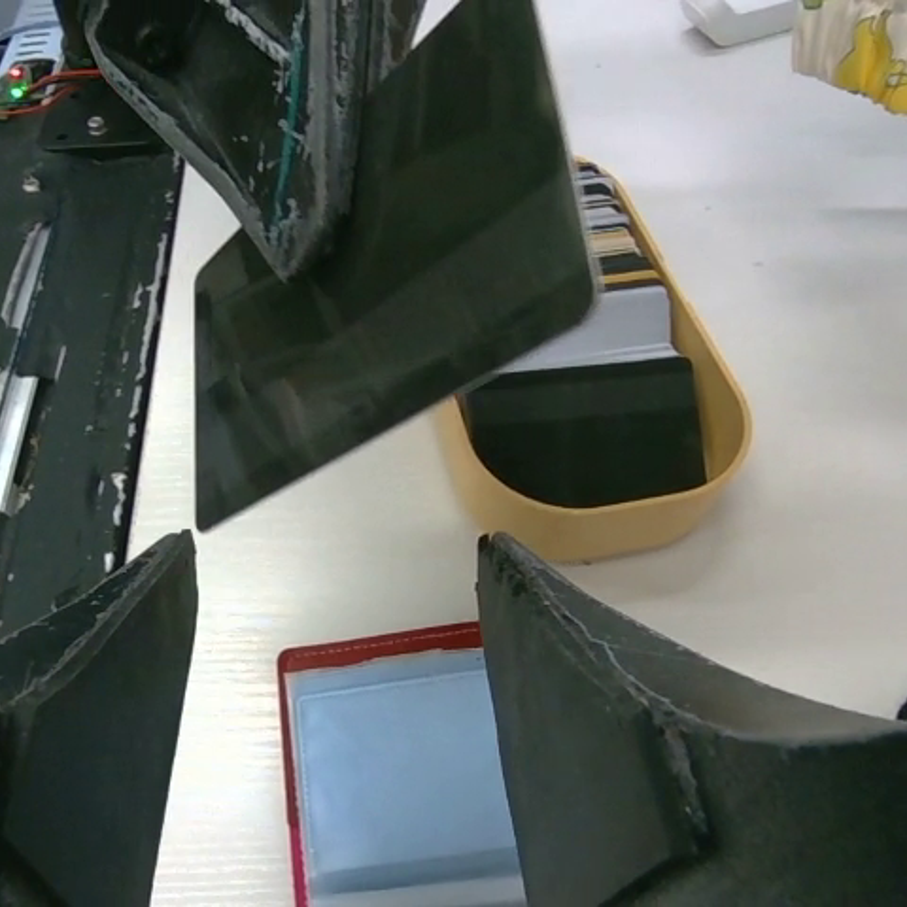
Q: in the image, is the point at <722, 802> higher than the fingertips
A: No.
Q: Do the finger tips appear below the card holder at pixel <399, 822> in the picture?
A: No.
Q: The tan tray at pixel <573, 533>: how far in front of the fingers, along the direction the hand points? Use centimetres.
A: Along the tool axis, the tan tray at pixel <573, 533> sits beyond the tool tip by 7.3 centimetres.
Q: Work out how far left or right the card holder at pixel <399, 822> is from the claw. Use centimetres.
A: To line the gripper up with the card holder at pixel <399, 822>, it needs to move 1.8 centimetres to the right.
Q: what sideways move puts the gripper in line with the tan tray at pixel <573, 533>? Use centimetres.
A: The lateral shift required before the jaws line up with the tan tray at pixel <573, 533> is 7.9 centimetres to the right.
